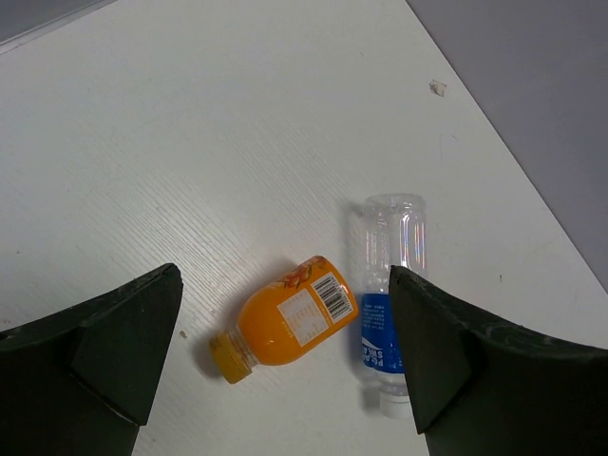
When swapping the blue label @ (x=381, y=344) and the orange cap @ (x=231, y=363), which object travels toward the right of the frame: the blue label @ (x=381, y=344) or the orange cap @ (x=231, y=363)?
the orange cap
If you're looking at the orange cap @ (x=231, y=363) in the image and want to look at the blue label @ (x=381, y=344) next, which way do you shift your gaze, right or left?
right
